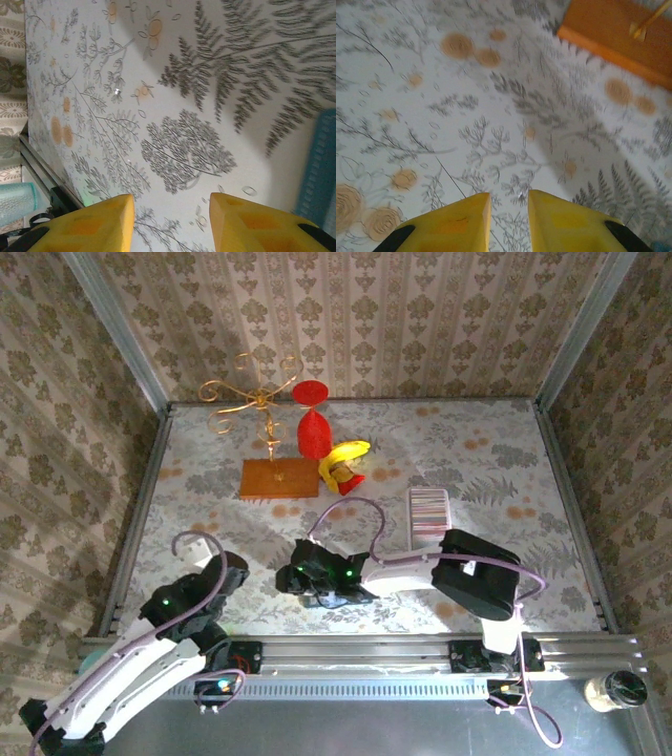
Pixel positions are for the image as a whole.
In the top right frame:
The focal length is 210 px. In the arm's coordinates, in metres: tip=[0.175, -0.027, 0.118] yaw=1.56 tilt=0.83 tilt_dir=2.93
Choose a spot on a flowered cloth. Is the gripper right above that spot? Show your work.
Flowered cloth: at (493, 105)
Spot straight below the gripper: (484, 202)
Error right in the picture: about 0.008 m
Error up in the picture: about 0.103 m
Picture right, in the arm's axes = (cos(yaw), sin(yaw)) = (cos(1.56), sin(1.56)) = (0.011, 1.000)
Picture up, in the arm's axes = (-sin(yaw), cos(yaw)) = (-1.000, 0.011)
Move = error right * picture right + error up * picture up = 0.008 * (0.011, 1.000) + 0.103 * (-1.000, 0.011) = (-0.103, 0.009) m
Target = tip + move = (0.175, -0.027) + (-0.103, 0.009) = (0.072, -0.018) m
Length of the move = sqrt((-0.103)^2 + 0.009^2) = 0.103 m
Lined up (within 0.02 m)? 0.103 >= 0.02, so no
